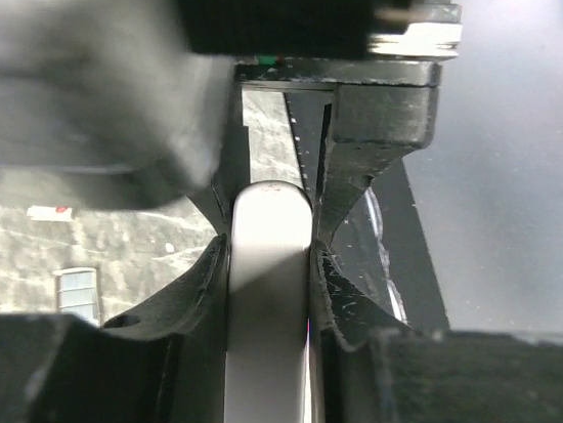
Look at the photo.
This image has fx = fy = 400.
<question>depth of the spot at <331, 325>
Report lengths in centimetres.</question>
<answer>7.4 cm.</answer>
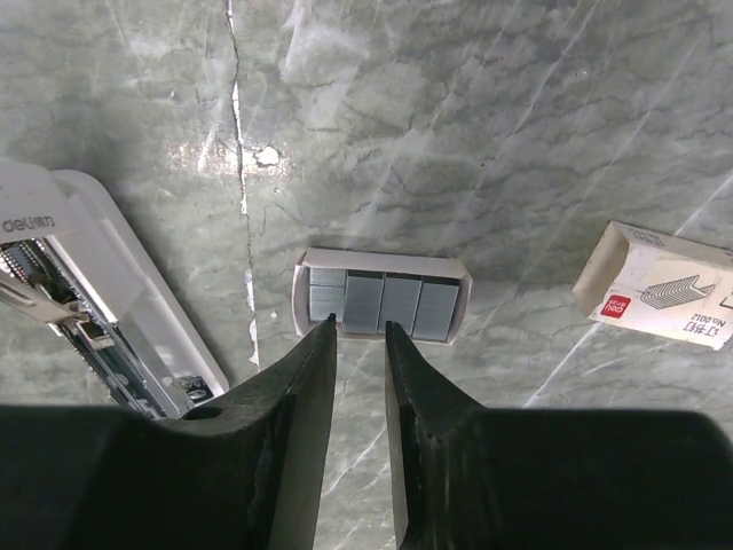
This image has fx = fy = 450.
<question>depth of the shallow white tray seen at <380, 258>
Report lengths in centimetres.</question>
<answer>15.7 cm.</answer>
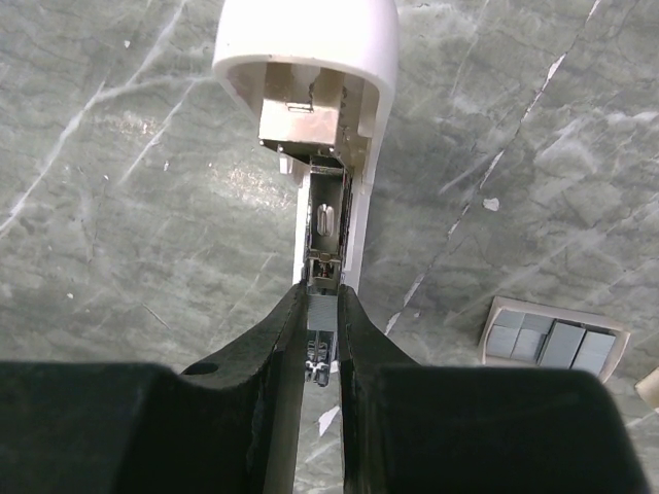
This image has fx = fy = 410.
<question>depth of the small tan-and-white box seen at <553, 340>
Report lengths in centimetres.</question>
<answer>18.0 cm.</answer>
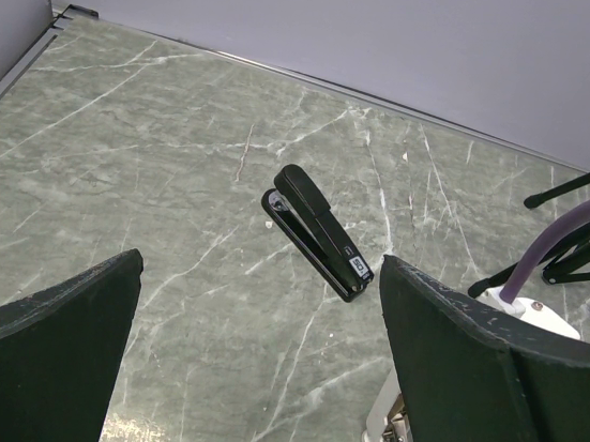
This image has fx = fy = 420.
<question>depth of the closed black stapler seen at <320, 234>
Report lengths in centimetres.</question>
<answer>42.9 cm.</answer>
